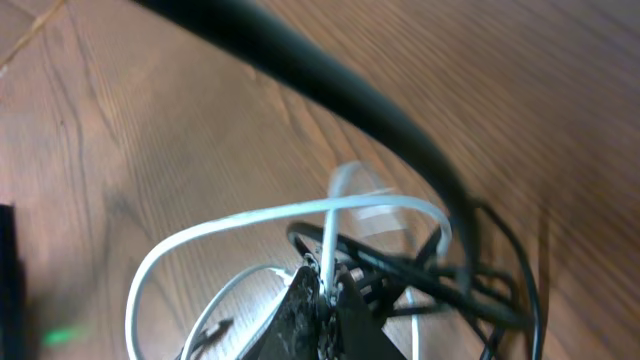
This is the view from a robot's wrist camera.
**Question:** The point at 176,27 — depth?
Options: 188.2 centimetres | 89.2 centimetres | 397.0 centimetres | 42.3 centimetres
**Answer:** 42.3 centimetres

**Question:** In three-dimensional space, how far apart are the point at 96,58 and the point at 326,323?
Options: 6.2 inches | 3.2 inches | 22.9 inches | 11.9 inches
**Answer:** 22.9 inches

